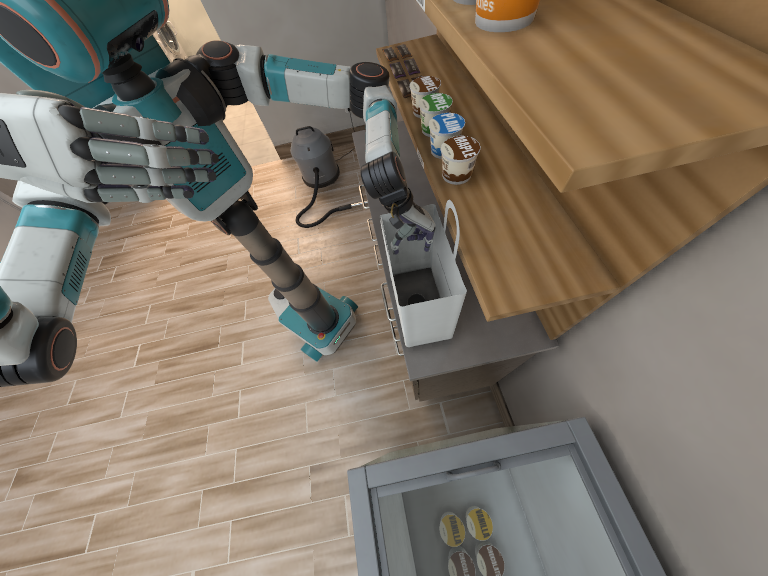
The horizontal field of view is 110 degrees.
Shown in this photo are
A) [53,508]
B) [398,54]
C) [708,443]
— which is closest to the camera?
[708,443]

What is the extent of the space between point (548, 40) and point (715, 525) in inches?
31.78

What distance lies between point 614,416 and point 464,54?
804 mm

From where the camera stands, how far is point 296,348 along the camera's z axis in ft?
5.911

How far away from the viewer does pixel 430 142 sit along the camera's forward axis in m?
0.772

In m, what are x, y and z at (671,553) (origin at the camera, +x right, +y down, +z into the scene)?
(0.601, 0.555, 0.569)

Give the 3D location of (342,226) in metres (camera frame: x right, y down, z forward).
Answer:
(-0.346, -0.512, 2.269)

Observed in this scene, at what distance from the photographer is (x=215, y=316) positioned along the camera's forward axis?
1996 millimetres

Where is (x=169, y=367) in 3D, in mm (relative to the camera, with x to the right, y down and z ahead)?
(-1452, 538, 1845)

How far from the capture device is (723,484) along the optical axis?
1.432ft

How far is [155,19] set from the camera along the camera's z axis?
479 mm

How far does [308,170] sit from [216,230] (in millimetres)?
986

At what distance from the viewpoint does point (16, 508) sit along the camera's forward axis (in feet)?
5.060

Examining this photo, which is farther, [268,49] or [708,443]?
[268,49]

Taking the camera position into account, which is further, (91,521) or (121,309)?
(121,309)

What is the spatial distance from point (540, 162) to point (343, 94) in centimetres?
59.3

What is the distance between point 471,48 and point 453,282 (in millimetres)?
433

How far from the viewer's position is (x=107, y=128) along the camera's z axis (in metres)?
0.217

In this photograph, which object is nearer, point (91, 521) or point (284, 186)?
point (91, 521)

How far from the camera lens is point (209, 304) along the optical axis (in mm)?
2053

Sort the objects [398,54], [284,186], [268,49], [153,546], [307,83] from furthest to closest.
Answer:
[284,186]
[268,49]
[153,546]
[398,54]
[307,83]

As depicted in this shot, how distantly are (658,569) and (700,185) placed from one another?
73.8 cm

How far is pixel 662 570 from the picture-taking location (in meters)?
0.546
